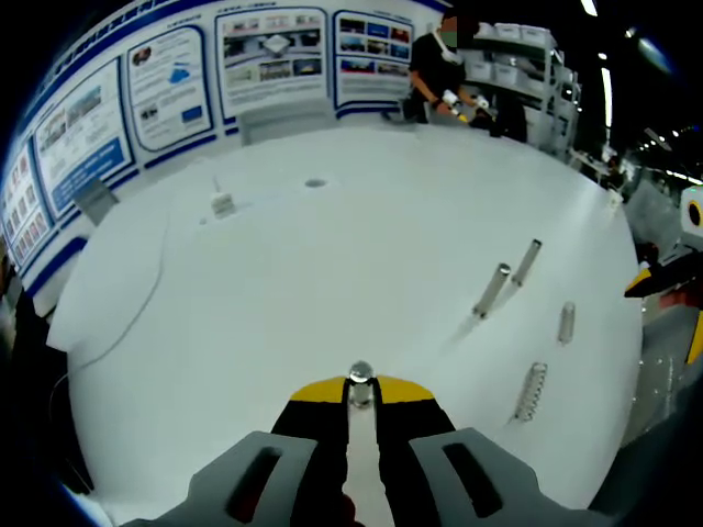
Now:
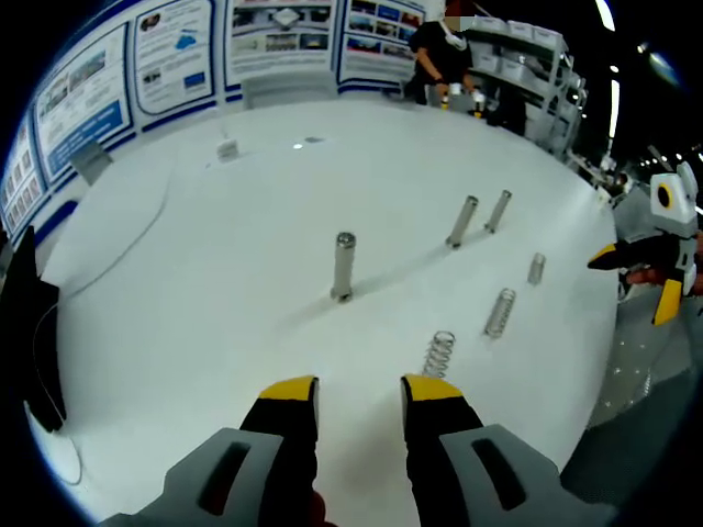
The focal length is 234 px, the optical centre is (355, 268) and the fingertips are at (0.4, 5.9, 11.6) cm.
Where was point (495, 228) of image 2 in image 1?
[523, 280]
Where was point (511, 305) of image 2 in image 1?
[542, 381]
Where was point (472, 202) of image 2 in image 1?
[504, 271]
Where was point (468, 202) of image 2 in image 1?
[499, 271]
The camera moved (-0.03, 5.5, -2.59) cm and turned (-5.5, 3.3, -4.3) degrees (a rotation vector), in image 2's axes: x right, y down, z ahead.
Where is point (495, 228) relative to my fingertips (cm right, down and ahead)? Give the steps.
Match in image 1: (523, 280)
Lens distortion: too large to triangulate
Estimated depth ≈ 25.8 cm
Right of the camera ≈ 18.0 cm
Down from the camera ≈ -5.1 cm
Offset = (right, down, depth) − fingertips = (18.0, -5.1, 25.8) − (0.4, 5.9, 11.6) = (17.6, -11.0, 14.2) cm
Between the fingers? no
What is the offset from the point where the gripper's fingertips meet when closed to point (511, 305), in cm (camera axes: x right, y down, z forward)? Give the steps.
Match in image 1: (542, 381)
Lens distortion: too large to triangulate
Estimated depth ≈ 17.2 cm
Right of the camera ≈ 13.8 cm
Down from the camera ≈ 3.3 cm
Offset = (right, down, depth) − fingertips = (13.8, 3.3, 17.2) − (0.4, 5.9, 11.6) = (13.4, -2.6, 5.6) cm
Between the fingers? no
